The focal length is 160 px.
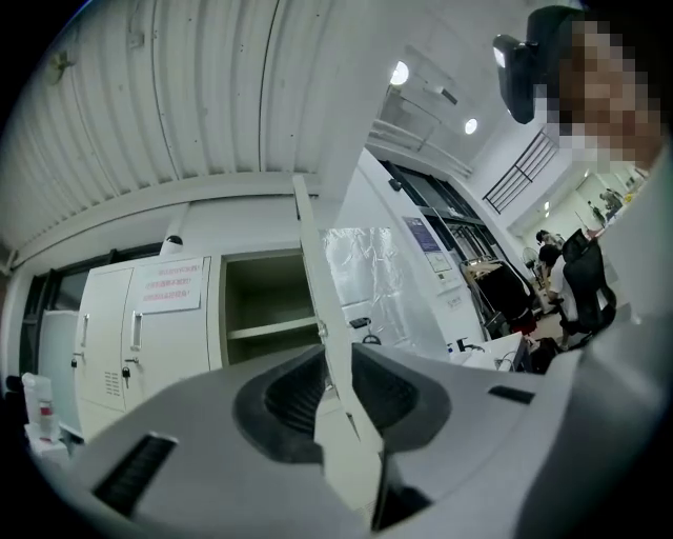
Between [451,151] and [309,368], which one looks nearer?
[309,368]

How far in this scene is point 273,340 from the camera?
64.4 cm

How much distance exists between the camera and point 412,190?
110.68 inches

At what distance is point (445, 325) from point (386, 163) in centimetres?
369.6

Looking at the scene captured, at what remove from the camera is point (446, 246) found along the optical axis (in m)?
2.336

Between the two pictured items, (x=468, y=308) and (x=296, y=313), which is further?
(x=468, y=308)

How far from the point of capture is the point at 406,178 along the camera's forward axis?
306.9 cm

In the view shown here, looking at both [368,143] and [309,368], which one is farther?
[368,143]

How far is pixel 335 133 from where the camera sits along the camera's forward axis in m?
0.894

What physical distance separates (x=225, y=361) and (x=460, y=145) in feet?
21.696

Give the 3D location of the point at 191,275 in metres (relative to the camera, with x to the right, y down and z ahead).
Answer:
(-0.397, 0.017, 0.342)

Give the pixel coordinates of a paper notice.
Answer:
(171,286)

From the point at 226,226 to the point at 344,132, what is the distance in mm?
1050

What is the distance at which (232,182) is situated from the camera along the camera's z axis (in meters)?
1.038

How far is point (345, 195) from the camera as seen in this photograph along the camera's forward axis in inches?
54.41

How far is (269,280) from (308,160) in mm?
1172

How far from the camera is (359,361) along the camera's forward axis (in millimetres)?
96

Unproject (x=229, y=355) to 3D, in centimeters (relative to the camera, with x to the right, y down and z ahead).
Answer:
(-27.1, 21.7, 32.4)
